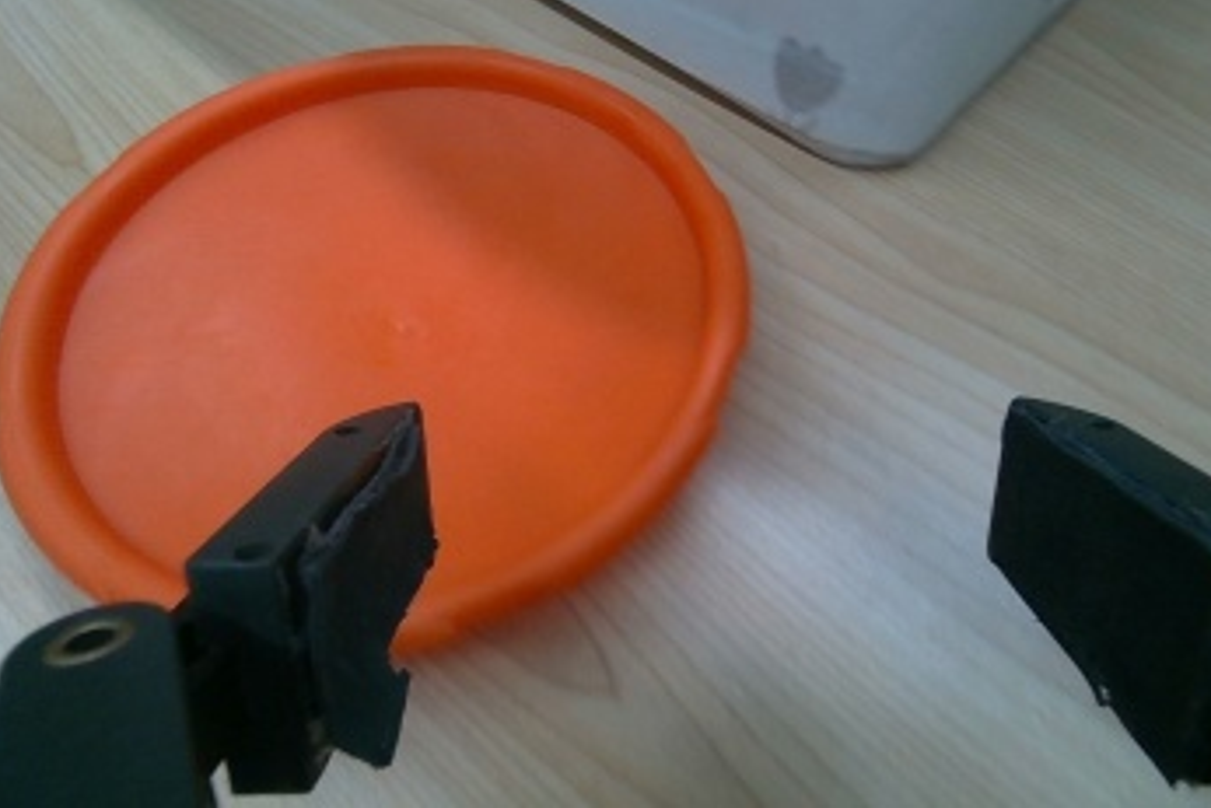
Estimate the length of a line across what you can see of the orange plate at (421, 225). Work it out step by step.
True size: about 15.6 cm
Edges: (17, 280), (722, 394)
Size in pixels = sqrt((722 - 17)^2 + (394 - 280)^2) = 714 px
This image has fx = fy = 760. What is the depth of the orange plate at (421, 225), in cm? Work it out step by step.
Distance = focal length * true size / size in pixels = 760 * 15.6 / 714 = 16.6 cm
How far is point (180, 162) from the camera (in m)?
0.187
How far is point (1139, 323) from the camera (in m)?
0.178
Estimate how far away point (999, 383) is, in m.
0.170
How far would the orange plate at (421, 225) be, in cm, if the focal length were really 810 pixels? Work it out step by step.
Distance = focal length * true size / size in pixels = 810 * 15.6 / 714 = 17.7 cm
